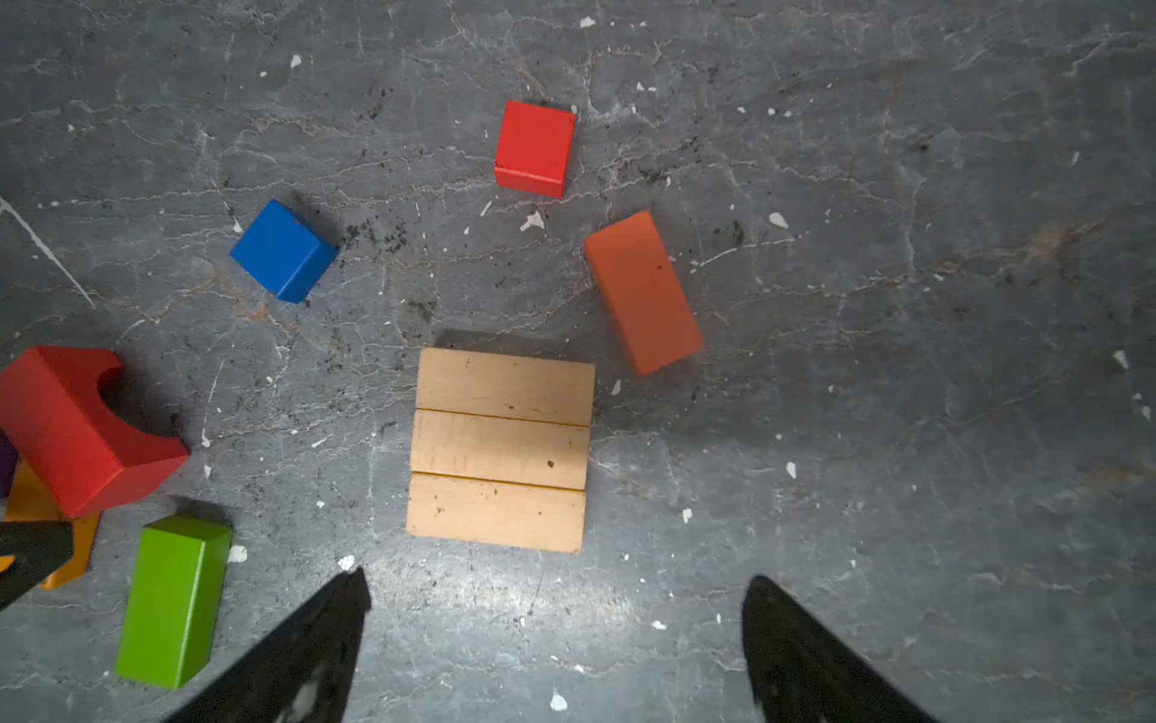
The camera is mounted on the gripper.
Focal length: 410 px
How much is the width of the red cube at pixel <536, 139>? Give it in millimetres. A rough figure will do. About 30 millimeters
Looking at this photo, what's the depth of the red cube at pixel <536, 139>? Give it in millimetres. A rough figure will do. About 171 millimeters
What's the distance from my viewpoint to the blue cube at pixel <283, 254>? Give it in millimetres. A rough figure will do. About 173 millimeters
